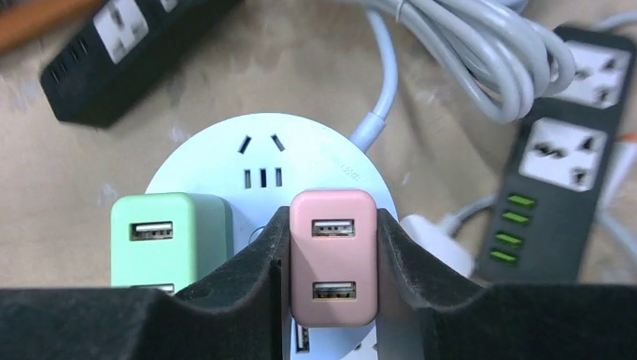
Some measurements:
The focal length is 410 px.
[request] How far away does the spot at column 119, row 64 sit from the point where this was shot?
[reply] Around 10.4 inches.
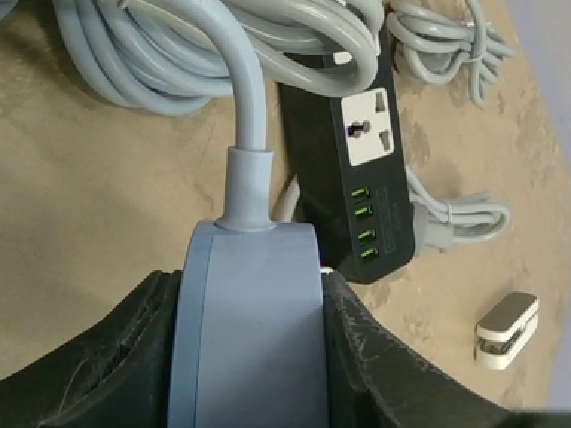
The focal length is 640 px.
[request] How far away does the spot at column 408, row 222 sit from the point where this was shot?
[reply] Around 13.4 inches.
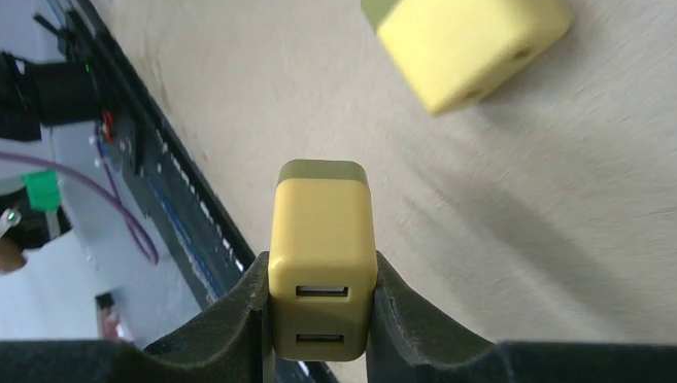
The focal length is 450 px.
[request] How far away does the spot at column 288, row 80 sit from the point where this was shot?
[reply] Around 8.9 inches.
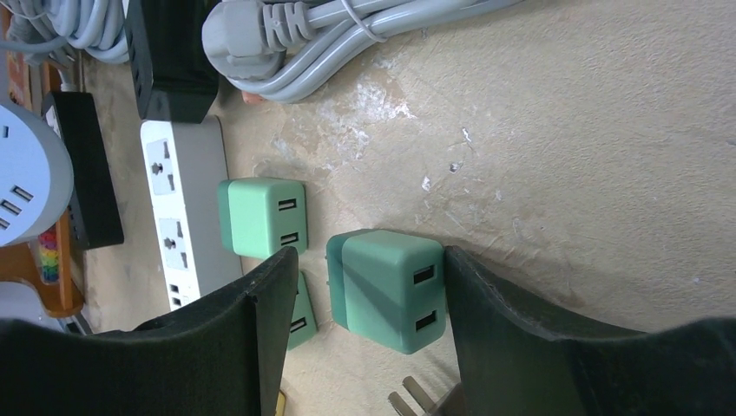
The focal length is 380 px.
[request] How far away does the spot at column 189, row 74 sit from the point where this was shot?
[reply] Around 7.3 inches.
